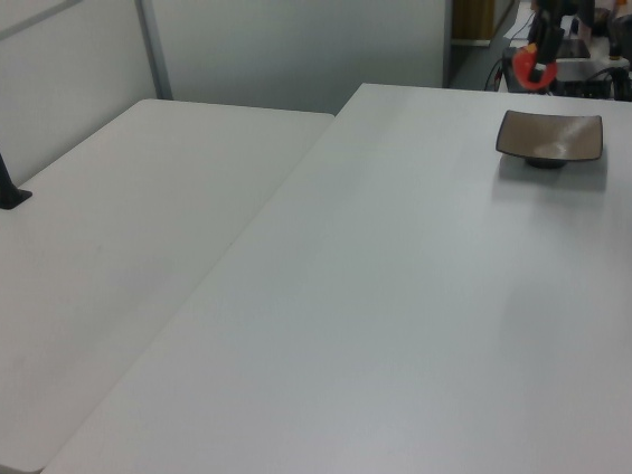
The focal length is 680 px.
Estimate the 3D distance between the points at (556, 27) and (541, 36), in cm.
3.8
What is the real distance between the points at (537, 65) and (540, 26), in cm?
6.6
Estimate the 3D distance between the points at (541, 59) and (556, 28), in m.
0.055
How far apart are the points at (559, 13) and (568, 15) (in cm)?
1.7
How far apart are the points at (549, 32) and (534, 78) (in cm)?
9.0
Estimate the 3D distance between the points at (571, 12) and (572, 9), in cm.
0.6
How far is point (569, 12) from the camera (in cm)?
117.2
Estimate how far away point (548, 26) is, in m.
1.181
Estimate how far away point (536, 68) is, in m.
1.216
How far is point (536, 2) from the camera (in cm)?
119.2
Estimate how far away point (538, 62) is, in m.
1.206
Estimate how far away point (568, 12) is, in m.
1.172
